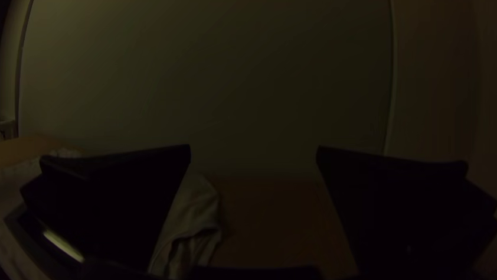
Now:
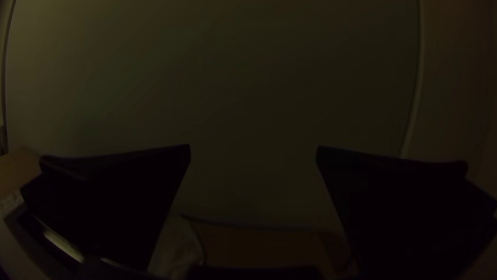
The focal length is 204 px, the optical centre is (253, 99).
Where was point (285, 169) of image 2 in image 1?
[287, 121]
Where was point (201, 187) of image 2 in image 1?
[215, 142]
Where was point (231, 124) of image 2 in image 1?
[239, 83]
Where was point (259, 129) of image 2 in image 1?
[262, 86]
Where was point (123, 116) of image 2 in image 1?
[147, 84]
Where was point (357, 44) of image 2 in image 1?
[334, 18]
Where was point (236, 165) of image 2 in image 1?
[244, 118]
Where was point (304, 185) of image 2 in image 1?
[305, 137]
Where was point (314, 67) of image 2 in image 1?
[302, 36]
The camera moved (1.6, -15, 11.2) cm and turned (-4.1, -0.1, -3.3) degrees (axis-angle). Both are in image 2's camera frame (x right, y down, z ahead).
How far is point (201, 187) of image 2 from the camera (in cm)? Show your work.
Match in image 1: (215, 142)
Lens distortion: too large to triangulate
Depth by eye ≈ 48.2 cm
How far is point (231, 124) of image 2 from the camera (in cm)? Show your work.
Match in image 1: (239, 83)
Lens distortion: small
With the camera's turn undone = (239, 83) rotated by (4.1, 0.1, 3.3) degrees = (241, 67)
Parallax in y = 67 − 124 = -57 px
Pixels from centre = 67 − 99 = -32 px
Depth = (focal length × move down − pixels from centre × move ahead) ÷ parallax = (204 × (-15) − (-32) × 11.2) ÷ (-57) = (-3060 − (-358.4)) ÷ (-57) = -2701.6 ÷ (-57) = 47.4 cm
